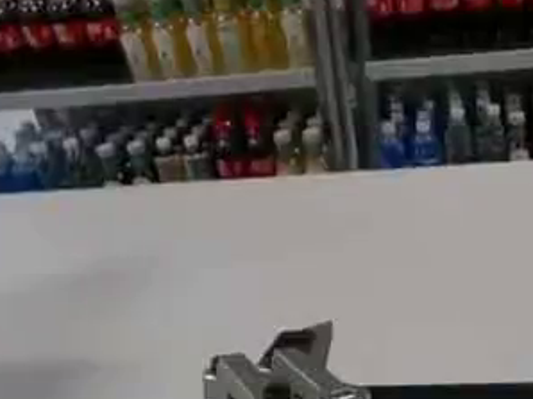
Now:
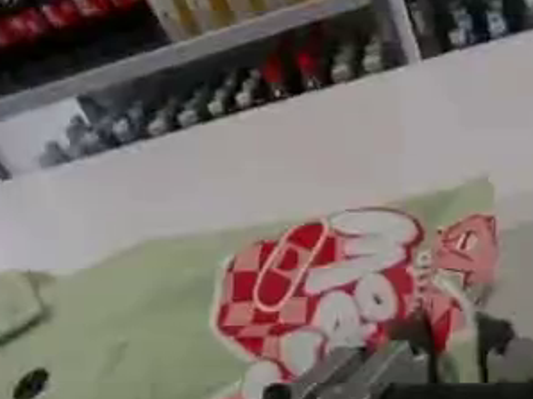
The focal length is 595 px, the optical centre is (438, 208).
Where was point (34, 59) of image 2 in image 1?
[2, 69]
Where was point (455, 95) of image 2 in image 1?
[329, 211]
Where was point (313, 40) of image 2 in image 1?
[264, 101]
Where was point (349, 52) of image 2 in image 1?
[293, 119]
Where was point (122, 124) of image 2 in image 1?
[72, 141]
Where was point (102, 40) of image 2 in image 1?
[71, 66]
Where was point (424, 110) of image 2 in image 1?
[305, 217]
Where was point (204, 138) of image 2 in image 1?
[141, 199]
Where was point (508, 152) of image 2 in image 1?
[343, 265]
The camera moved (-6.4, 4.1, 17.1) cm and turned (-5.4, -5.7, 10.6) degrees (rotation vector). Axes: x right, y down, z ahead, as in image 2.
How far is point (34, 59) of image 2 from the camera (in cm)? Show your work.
Match in image 1: (2, 69)
Lens distortion: too large to triangulate
Depth: about 123.1 cm
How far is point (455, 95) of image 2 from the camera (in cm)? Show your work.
Match in image 1: (329, 211)
Lens distortion: small
Without the rotation = (329, 211) rotated by (5.4, 5.7, -10.6) degrees = (386, 170)
Parallax in y = 170 - 95 = 75 px
Pixels from centre = 170 - 208 = -38 px
Depth = (focal length * move down - pixels from centre * move ahead) / parallax = (595 * 4.1 - (-38) * 17.1) / 75 = (2439.5 - (-649.8)) / 75 = 3089.3 / 75 = 41.2 cm
